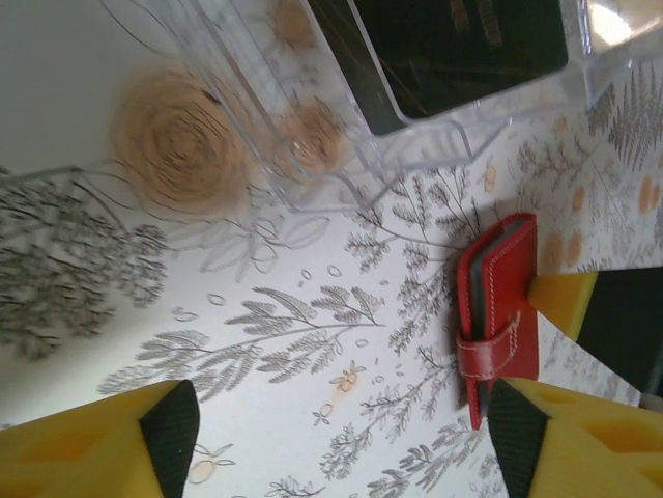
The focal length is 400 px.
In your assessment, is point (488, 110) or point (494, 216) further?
point (494, 216)

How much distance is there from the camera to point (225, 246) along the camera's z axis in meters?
0.125

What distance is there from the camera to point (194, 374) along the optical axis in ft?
0.410

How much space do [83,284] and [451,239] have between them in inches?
6.25

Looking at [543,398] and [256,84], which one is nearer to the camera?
[543,398]

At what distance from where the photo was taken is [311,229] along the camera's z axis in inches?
5.73

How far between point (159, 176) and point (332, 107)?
0.065 m

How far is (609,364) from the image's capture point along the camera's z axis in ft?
0.596

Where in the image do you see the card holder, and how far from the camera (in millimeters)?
[502,301], 199 millimeters

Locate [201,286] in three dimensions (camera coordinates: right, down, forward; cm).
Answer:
(-4.1, 1.1, 12.2)

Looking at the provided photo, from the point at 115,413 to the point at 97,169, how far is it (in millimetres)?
60

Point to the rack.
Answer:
[435,129]

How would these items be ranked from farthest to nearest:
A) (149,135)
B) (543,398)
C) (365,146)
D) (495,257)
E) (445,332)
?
1. (445,332)
2. (495,257)
3. (365,146)
4. (149,135)
5. (543,398)

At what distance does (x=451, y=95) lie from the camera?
0.109m

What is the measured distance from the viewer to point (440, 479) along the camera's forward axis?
232mm

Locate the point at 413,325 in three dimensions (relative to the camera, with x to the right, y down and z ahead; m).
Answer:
(0.038, 0.036, 0.193)

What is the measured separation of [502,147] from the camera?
221 millimetres

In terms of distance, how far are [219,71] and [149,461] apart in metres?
0.100

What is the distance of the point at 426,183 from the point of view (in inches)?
7.21
